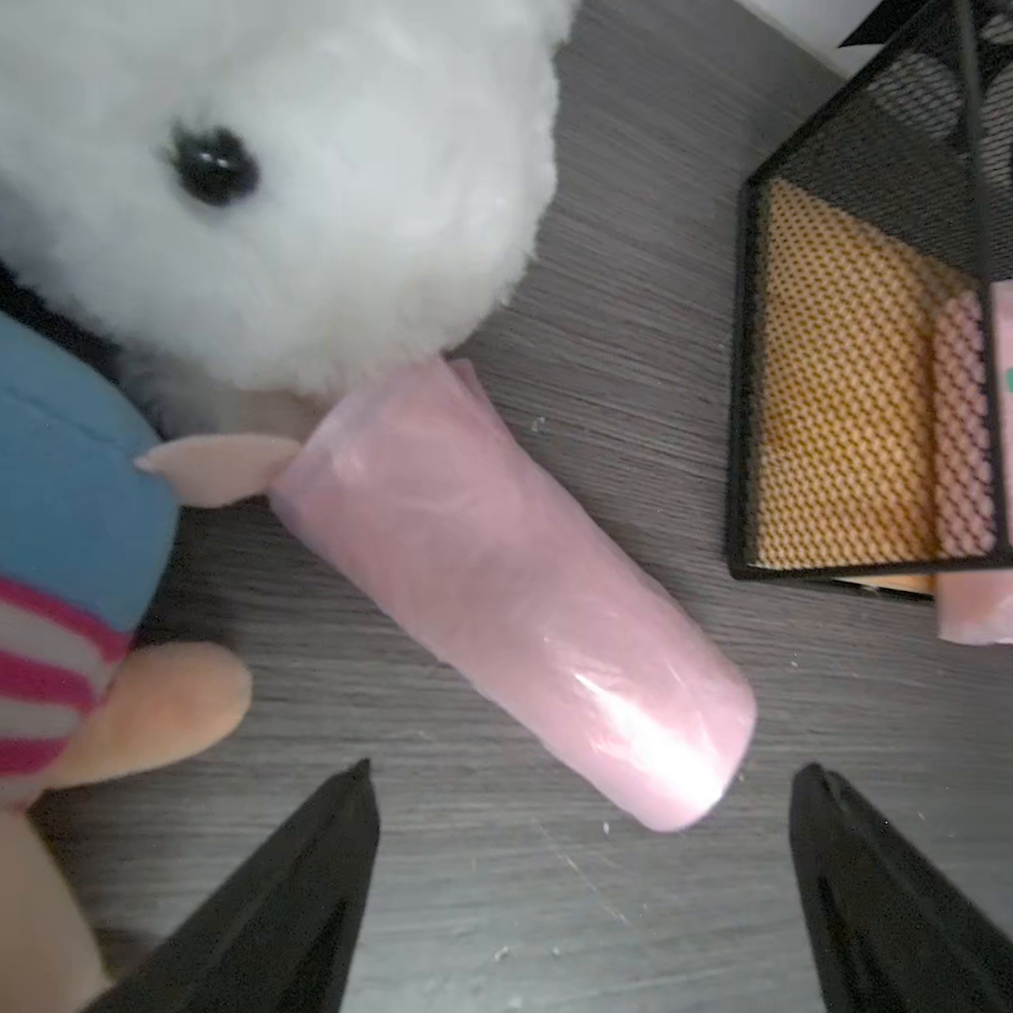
For the plush doll at (257, 181) to end up at the pink roll at (414, 494), does it shift right or left?
right
Vertically in the image, from the pink roll at (414, 494) to the plush doll at (257, 181): up or down?
up
Is the pink roll at (414, 494) too big across to fit between gripper fingers set to 1.9 centimeters?
yes
